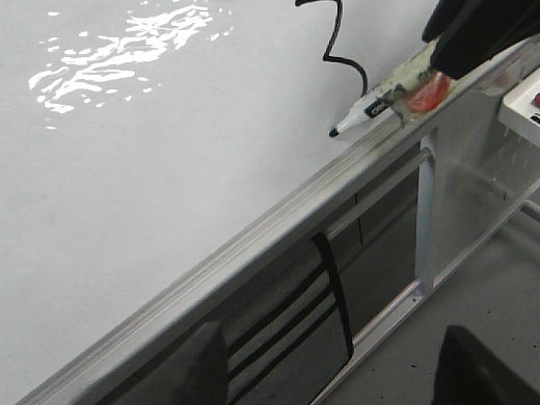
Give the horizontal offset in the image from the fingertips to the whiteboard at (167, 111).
Close to 8.5 cm to the left.
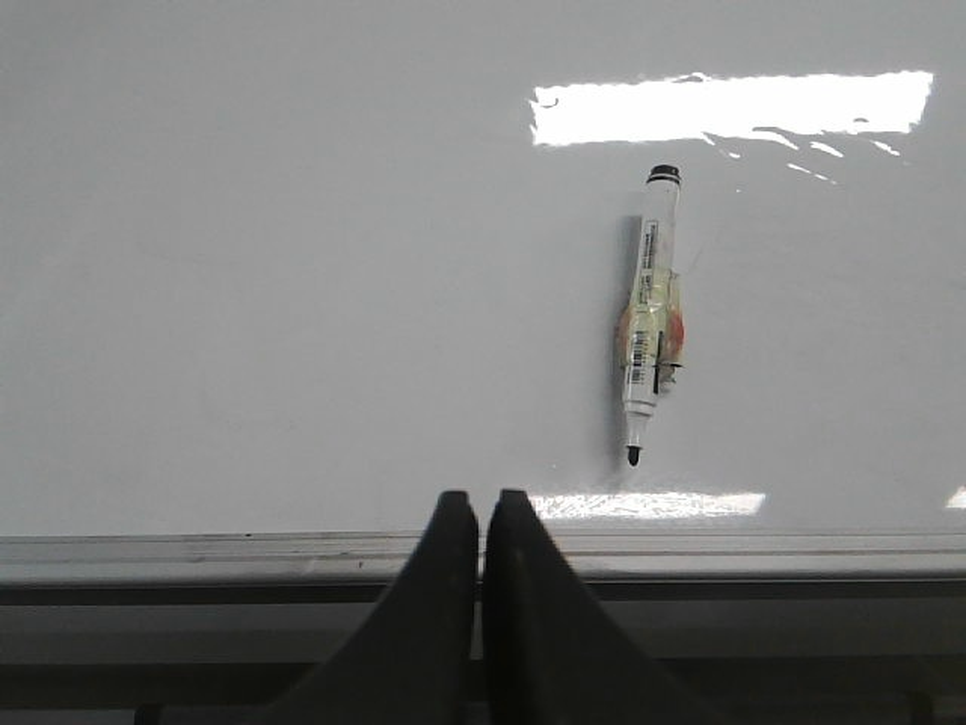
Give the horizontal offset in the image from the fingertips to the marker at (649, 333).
Close to 7.5 cm to the right.
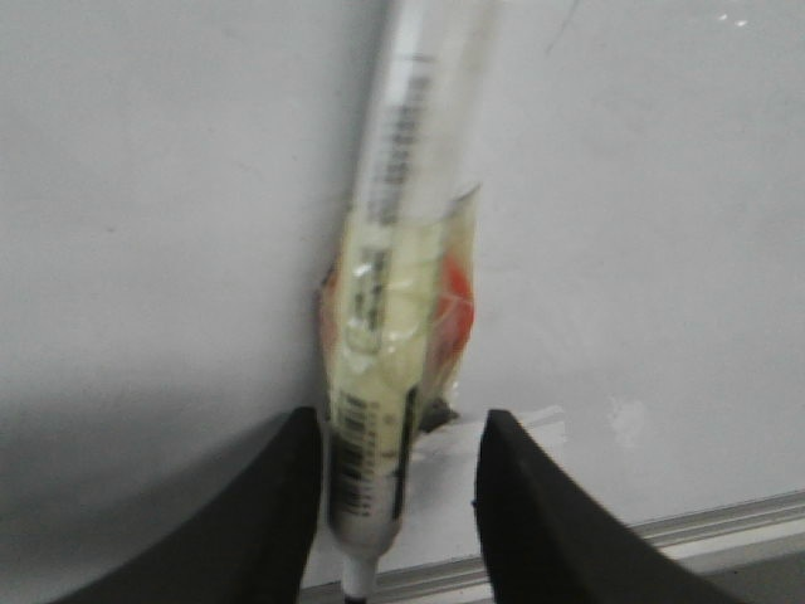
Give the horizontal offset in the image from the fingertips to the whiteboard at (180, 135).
Close to 3.5 cm to the left.
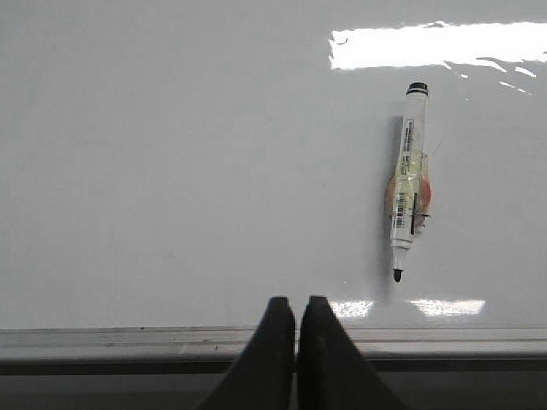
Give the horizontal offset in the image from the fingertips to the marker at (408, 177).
Close to 7.6 cm to the right.
